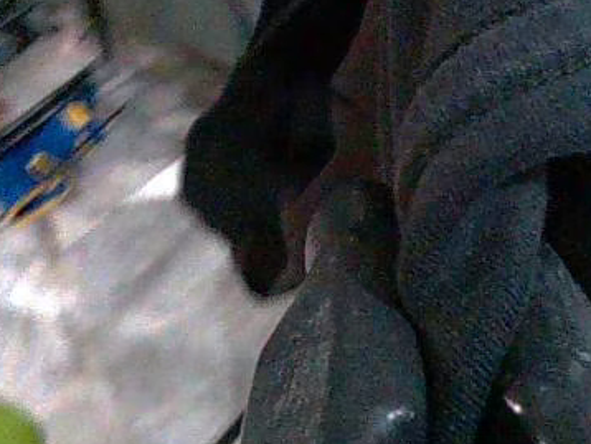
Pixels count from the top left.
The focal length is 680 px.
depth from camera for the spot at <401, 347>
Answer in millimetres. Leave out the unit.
61
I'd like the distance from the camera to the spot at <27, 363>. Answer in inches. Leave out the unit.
38.2
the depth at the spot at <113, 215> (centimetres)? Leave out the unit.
107.4
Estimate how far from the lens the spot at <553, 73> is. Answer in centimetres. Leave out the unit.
5.8
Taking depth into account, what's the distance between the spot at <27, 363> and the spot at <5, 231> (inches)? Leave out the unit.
10.0
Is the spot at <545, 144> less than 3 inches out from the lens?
yes
